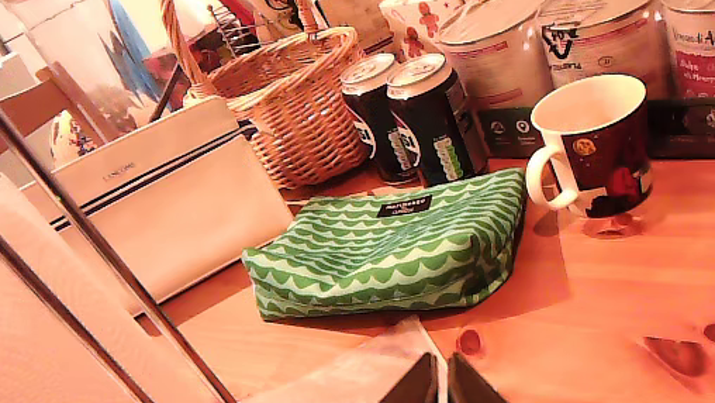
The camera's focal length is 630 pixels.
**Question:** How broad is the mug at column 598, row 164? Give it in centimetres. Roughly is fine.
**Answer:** 7

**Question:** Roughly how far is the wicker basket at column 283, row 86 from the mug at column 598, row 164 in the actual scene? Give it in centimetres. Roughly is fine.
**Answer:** 32

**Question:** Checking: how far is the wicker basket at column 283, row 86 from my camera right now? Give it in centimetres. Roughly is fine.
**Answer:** 61

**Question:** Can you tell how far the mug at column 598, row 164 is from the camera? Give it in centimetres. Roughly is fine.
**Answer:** 45

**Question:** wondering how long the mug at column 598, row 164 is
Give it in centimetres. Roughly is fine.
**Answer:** 11

